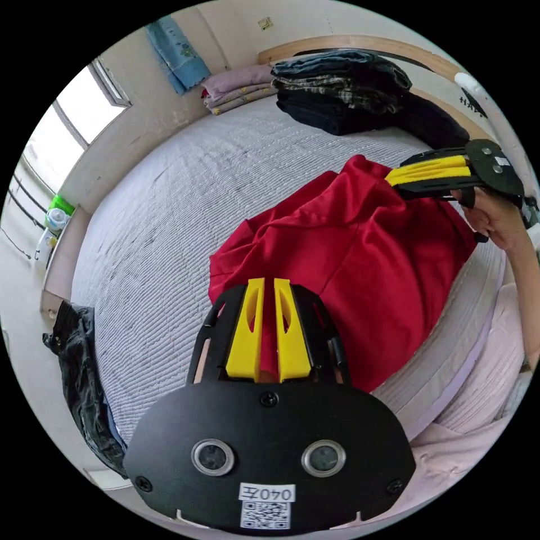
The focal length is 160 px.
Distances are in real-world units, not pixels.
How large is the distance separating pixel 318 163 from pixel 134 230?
698mm

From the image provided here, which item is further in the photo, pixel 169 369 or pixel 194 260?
pixel 194 260

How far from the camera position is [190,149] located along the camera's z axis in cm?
67.9

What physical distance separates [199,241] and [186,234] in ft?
0.200

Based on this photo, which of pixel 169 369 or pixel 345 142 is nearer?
pixel 169 369

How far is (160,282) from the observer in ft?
1.048

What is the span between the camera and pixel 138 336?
0.917 feet

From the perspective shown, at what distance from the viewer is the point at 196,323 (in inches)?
9.95

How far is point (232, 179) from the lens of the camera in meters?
0.405

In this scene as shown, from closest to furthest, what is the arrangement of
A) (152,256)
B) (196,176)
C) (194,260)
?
(194,260)
(152,256)
(196,176)

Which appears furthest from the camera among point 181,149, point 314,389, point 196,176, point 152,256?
point 181,149

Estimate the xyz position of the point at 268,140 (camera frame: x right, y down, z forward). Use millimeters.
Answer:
(-13, -508, 468)

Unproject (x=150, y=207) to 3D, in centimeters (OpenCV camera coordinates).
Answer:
(-50.2, -28.2, 50.6)

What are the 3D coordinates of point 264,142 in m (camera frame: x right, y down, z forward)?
(-0.028, -0.494, 0.467)

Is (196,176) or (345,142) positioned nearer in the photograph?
(345,142)

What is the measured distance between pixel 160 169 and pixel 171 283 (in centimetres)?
93.1

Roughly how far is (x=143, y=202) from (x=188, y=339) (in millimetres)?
732

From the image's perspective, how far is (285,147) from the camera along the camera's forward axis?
1.371ft

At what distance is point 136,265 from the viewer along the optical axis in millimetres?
382

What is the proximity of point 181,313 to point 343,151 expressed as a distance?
0.583 meters

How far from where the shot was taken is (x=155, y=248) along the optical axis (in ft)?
1.247

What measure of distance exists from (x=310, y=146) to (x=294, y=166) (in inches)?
5.23

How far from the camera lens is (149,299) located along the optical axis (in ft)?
1.015
